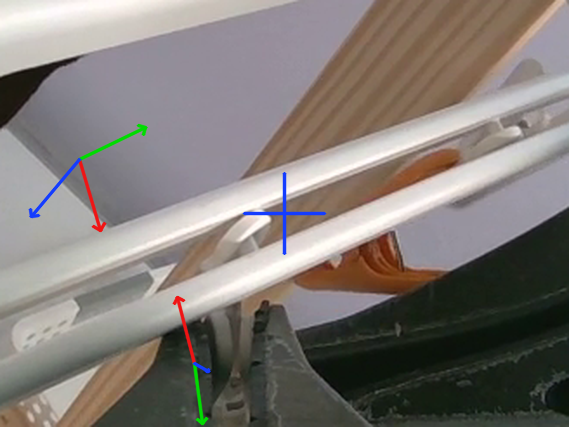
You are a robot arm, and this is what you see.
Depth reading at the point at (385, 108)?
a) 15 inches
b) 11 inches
b)
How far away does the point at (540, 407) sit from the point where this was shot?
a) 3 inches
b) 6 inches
b)
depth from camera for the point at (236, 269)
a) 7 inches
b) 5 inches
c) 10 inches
b)
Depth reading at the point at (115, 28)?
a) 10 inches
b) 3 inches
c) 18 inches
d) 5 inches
d)
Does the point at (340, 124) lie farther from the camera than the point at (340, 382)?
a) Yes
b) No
a)
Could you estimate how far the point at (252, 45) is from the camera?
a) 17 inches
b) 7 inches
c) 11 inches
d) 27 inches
d)
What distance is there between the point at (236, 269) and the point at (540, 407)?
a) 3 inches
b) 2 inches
a)
